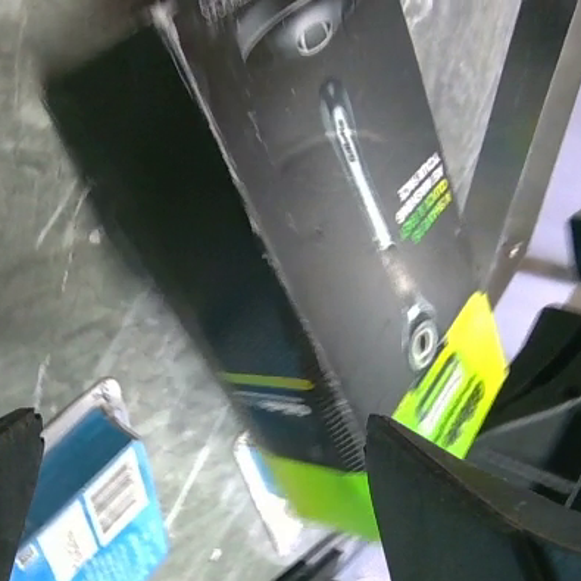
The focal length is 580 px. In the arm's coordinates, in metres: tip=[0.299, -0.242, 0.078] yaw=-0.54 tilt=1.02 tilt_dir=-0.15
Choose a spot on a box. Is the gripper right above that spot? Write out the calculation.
Box: pixel (94, 544)
Spot straight below the gripper: (27, 347)
Gap right in the image ≈ -0.002 m
Gap up in the image ≈ -0.077 m
Image right, in the arm's axes = (cos(yaw), sin(yaw)) = (cos(-0.54), sin(-0.54)) = (0.858, -0.514)
Image up, in the arm's axes = (-sin(yaw), cos(yaw)) = (0.514, 0.858)
Move = gap right × image right + gap up × image up = -0.002 × (0.858, -0.514) + (-0.077) × (0.514, 0.858) = (-0.041, -0.065) m
Target = tip + move = (0.299, -0.242) + (-0.041, -0.065) = (0.258, -0.307) m
Length of the move = √((-0.041)² + (-0.065)²) = 0.077 m
Lined up (within 0.02 m)? 0.077 ≥ 0.02, so no
